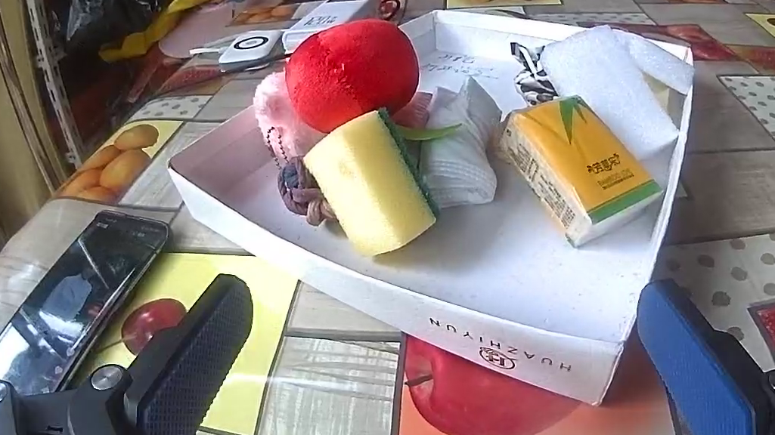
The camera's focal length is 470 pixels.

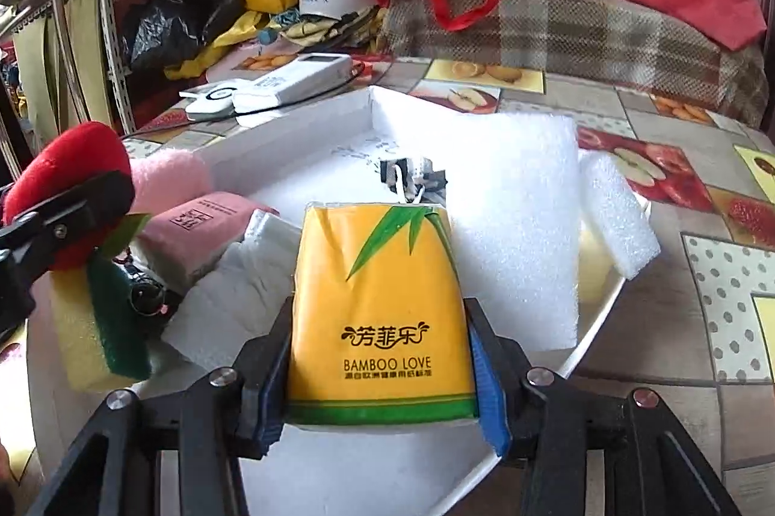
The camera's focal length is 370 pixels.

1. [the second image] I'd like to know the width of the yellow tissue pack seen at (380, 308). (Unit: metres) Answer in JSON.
{"result_m": 0.048}
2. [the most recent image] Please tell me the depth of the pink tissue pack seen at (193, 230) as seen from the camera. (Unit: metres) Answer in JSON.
{"result_m": 0.162}
